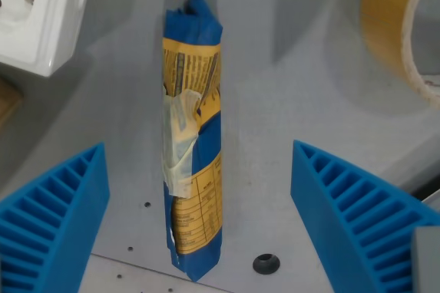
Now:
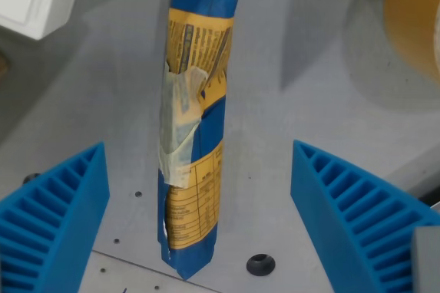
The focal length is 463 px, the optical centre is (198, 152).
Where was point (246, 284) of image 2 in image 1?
[254, 282]
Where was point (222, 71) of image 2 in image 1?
[215, 89]
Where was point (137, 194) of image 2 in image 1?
[146, 204]
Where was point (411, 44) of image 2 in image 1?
[386, 56]
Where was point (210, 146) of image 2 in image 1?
[208, 159]
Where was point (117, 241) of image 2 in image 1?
[130, 248]
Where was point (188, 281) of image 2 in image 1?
[198, 282]
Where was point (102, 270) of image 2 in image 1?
[119, 276]
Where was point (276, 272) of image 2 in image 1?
[282, 270]
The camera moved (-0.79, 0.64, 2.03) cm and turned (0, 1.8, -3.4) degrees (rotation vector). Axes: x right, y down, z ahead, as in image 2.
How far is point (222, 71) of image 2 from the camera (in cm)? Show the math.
Match in image 1: (215, 89)
Lens distortion: small
With the camera's turn undone = (215, 89) rotated by (0, -1.8, 3.4) degrees = (204, 90)
Disparity in y = 90 − 71 = 19 px
Pixels from centre = 90 − 152 = -62 px
Depth = (focal length × move down − pixels from centre × move ahead) ÷ disparity = (463 × 0.64 − (-62) × 2.03) ÷ 19 = (296.32 − (-125.86)) ÷ 19 = 422.18 ÷ 19 = 22.2 cm
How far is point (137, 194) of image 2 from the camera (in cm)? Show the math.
Match in image 1: (146, 204)
Lens distortion: small
With the camera's turn undone = (146, 204) rotated by (0, -1.8, 3.4) degrees = (128, 201)
Disparity in x = 128 − 137 = -9 px, too small to triangulate
Depth ≈ 26.2 cm
